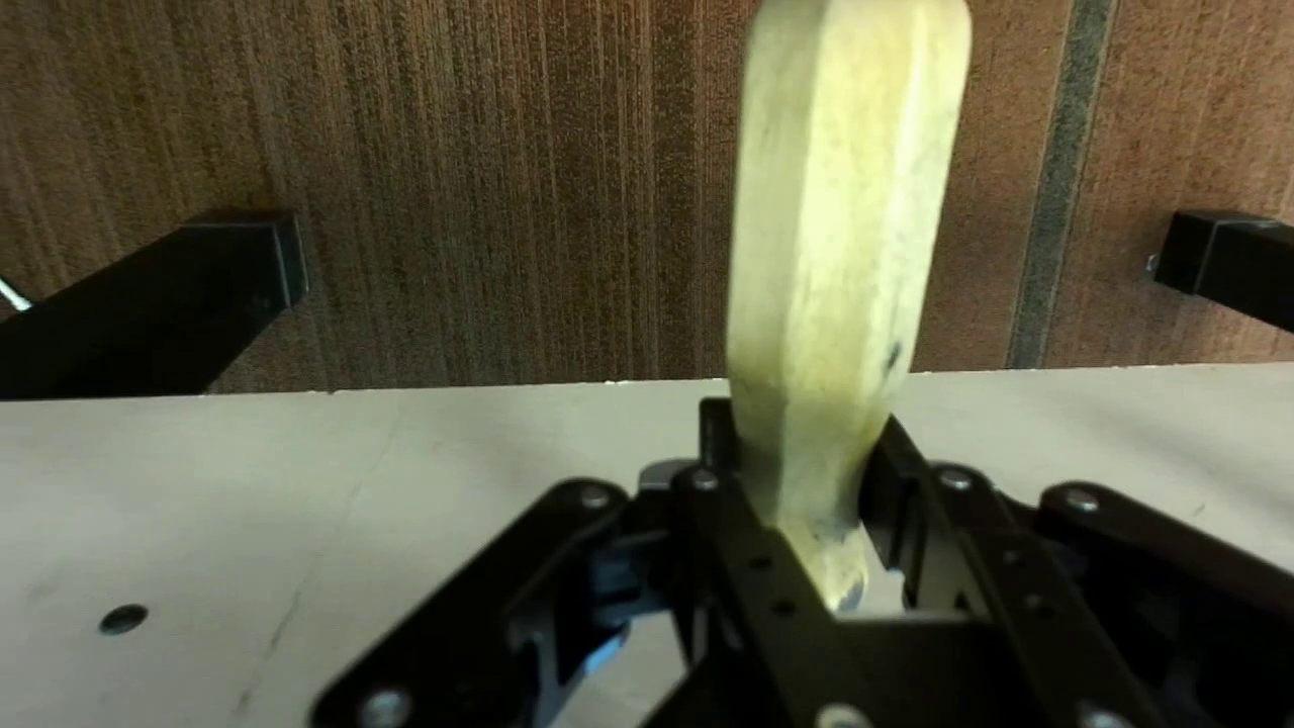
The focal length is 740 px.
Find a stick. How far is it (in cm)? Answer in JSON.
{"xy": [845, 254], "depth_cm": 11.5}
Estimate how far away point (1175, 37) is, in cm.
97.3
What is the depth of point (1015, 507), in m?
0.129
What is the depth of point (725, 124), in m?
0.940
